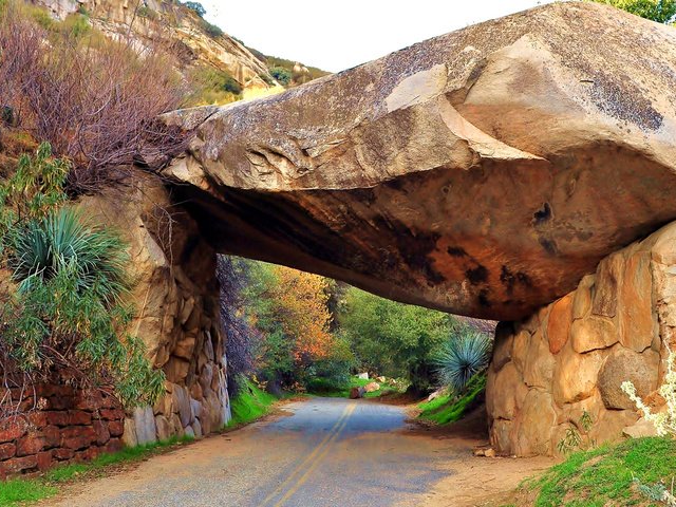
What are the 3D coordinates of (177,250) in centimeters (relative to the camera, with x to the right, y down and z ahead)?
(-341, -6, 1388)

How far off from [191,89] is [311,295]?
65.5 feet

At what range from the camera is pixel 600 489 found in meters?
6.16

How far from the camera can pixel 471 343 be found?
68.8 ft

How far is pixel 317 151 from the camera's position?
10.9m

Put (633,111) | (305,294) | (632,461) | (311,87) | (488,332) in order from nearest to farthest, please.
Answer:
(632,461)
(633,111)
(311,87)
(488,332)
(305,294)

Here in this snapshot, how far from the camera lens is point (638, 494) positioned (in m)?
5.62

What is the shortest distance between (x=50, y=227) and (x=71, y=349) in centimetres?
200

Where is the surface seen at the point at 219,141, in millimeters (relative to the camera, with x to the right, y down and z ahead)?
(-2176, -2061, 11905)

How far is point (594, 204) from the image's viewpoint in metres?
10.2

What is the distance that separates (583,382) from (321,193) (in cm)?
538

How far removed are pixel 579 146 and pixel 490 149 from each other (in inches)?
50.4

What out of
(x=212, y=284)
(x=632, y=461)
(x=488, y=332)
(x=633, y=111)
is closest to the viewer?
(x=632, y=461)

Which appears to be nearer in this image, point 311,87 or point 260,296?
point 311,87

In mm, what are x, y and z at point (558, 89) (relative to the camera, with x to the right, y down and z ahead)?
(3236, -2413, 9482)

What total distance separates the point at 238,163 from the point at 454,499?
6.63 m

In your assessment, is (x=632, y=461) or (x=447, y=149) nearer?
(x=632, y=461)

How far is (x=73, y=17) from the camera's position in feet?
96.0

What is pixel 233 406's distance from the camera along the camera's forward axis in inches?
818

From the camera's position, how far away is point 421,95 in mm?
10101

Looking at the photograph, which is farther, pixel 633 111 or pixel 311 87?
pixel 311 87

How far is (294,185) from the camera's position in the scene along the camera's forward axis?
36.9 ft

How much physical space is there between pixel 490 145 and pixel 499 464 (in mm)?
5406
